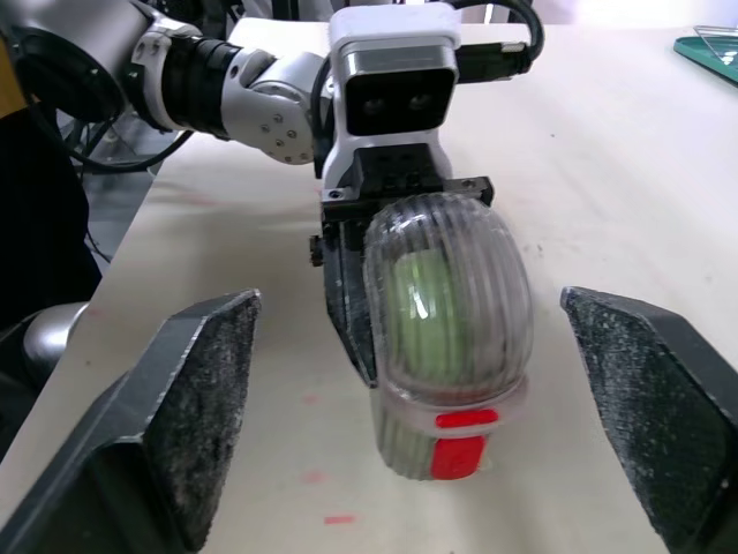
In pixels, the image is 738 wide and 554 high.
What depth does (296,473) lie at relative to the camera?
0.18 m

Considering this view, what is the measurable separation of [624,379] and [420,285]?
0.183 feet

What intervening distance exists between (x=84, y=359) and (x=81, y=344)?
0.01 meters

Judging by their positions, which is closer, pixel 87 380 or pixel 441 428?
pixel 441 428

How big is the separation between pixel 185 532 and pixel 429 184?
149mm

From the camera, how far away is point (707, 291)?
0.28 meters

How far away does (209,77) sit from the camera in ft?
0.84

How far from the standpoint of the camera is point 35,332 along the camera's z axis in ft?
1.14

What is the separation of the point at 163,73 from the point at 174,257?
10.7cm

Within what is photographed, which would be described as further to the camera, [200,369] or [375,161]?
[375,161]

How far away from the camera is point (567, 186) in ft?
1.20

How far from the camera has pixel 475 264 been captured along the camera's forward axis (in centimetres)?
12.2

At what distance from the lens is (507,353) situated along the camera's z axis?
121mm

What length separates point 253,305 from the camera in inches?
3.95

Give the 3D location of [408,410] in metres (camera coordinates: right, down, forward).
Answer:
(0.011, 0.039, 0.131)

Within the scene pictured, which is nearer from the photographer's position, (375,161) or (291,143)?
(375,161)

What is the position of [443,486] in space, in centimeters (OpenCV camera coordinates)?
(2.9, 8.3, 17.8)

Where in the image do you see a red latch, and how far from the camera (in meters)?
(460,454), 0.146 meters
